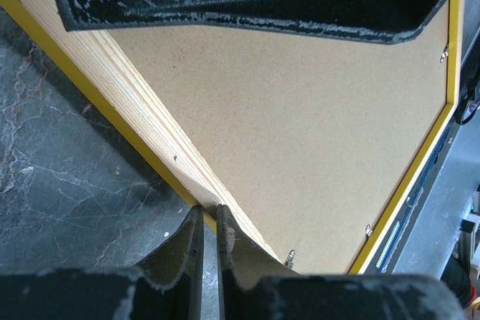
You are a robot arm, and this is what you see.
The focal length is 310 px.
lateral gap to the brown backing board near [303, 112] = 6 cm right
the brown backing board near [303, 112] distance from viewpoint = 19 cm
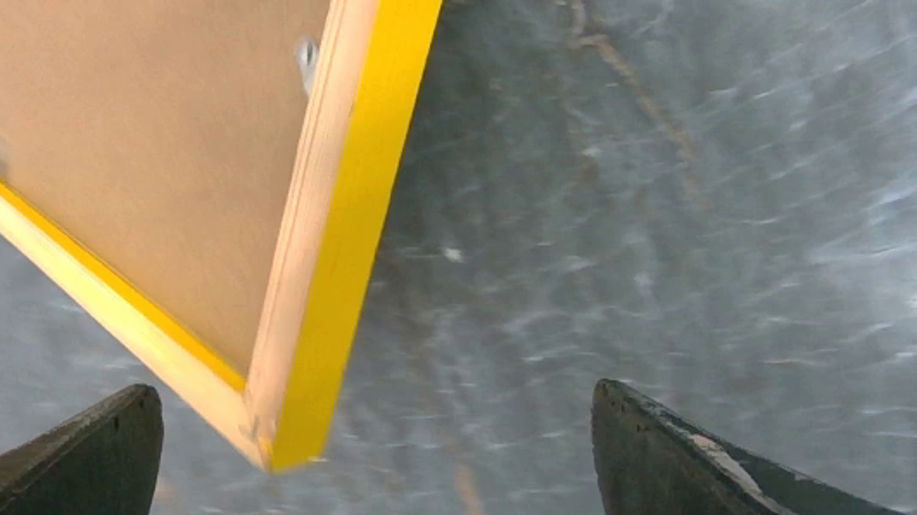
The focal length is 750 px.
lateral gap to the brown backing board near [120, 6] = 8 cm left
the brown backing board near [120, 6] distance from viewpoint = 24 cm
